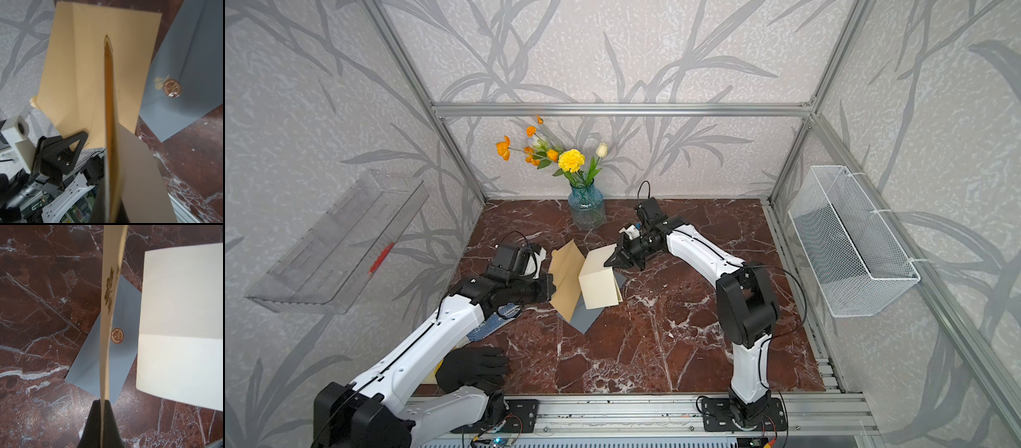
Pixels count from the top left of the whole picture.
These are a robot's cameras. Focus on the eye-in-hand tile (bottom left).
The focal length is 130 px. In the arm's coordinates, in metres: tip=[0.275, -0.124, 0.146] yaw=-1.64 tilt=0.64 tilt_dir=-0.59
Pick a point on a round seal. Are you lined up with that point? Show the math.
Round seal: at (117, 335)
Where the gripper would land if lowered straight down: (75, 372)
Gap right in the image ≈ 0.083 m
Gap up in the image ≈ 0.063 m
Image right, in the arm's axes = (cos(yaw), sin(yaw)) = (cos(-1.64), sin(-1.64)) = (-0.069, -0.998)
Image up, in the arm's axes = (-sin(yaw), cos(yaw)) = (0.998, -0.069)
Move = gap right · image right + gap up · image up = 0.083 · (-0.069, -0.998) + 0.063 · (0.998, -0.069) = (0.057, -0.087) m
Goal = tip + move = (0.275, -0.124) + (0.057, -0.087) = (0.332, -0.211) m
Distance to move = √(0.057² + (-0.087)²) = 0.104 m
Lined up (within 0.02 m)? 0.104 ≥ 0.02, so no
